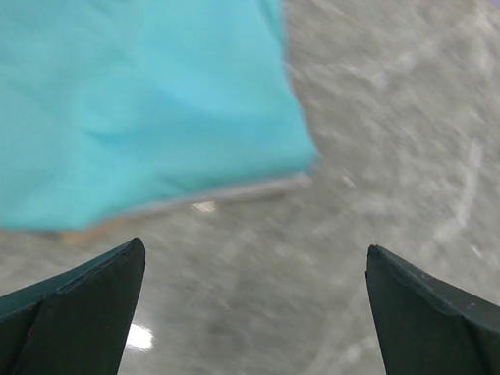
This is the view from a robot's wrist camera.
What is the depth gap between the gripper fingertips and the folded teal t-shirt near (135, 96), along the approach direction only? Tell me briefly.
It's 16.9 centimeters.
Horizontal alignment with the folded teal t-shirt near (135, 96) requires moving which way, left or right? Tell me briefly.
Left, judging by the image.
